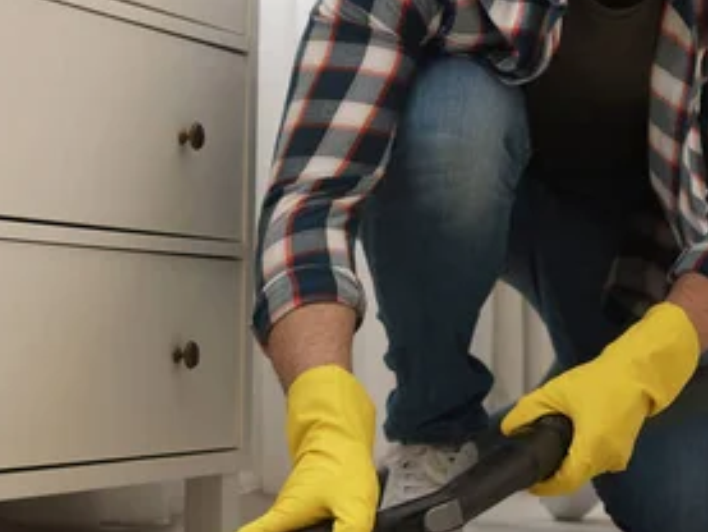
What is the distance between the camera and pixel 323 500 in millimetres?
1260

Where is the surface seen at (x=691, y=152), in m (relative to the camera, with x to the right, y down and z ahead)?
(0.29, -0.10, 1.59)

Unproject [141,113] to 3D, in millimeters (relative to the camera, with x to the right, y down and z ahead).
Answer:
(-183, -131, 1590)

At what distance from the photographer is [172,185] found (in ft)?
5.37

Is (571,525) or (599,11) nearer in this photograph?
(599,11)

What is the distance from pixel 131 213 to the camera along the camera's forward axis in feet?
5.20

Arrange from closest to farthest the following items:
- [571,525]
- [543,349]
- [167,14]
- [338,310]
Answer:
1. [338,310]
2. [167,14]
3. [571,525]
4. [543,349]

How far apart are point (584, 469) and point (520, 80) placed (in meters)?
0.36

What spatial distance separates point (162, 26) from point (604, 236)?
0.47 meters

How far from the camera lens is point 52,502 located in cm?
204

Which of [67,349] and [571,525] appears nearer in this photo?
[67,349]

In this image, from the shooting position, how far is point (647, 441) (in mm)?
1774

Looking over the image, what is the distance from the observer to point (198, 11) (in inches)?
65.8

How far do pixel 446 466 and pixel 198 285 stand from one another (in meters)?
0.28

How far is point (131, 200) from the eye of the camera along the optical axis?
5.19 feet

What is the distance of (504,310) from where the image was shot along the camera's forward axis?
2.95m

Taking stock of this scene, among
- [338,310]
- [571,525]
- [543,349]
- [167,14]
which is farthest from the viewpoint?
[543,349]

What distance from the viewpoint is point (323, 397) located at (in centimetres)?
132

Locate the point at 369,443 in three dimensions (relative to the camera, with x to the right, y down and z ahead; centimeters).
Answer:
(1, 13, 132)

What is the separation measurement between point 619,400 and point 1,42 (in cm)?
55

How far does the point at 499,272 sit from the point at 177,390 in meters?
0.31

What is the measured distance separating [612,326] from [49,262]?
1.87 ft
